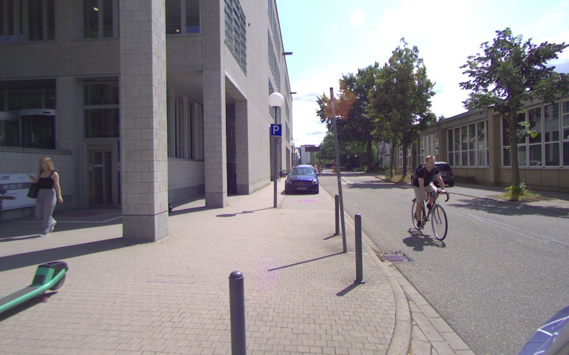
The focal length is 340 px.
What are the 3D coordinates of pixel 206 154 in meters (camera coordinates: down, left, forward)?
(-0.78, 2.75, 11.77)

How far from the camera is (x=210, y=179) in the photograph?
1181cm

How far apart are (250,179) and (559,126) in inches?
654

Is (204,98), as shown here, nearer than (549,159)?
Yes

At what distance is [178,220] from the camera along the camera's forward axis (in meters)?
8.98

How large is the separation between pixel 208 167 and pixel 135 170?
5.41m

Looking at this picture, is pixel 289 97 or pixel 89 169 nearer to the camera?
pixel 89 169

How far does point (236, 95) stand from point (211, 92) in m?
4.45

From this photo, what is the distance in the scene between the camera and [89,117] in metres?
12.7

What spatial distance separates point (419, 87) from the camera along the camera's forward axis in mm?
26758

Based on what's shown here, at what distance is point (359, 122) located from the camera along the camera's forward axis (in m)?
53.9

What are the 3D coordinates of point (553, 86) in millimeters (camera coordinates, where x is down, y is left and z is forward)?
(-3315, -10107, 12760)

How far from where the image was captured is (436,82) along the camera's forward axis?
26.4m

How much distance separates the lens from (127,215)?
6.42 m

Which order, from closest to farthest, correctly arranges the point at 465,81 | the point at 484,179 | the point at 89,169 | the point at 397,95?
the point at 89,169
the point at 465,81
the point at 484,179
the point at 397,95

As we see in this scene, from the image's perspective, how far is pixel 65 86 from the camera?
39.4 ft

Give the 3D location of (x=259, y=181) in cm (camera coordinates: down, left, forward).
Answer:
(27, 160, 2156)

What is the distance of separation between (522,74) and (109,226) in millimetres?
14638

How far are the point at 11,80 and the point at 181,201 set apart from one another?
297 inches

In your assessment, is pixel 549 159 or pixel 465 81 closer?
pixel 465 81

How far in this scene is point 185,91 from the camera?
15.1m

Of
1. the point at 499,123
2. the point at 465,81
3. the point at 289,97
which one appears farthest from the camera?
the point at 289,97

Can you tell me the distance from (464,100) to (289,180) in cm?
942
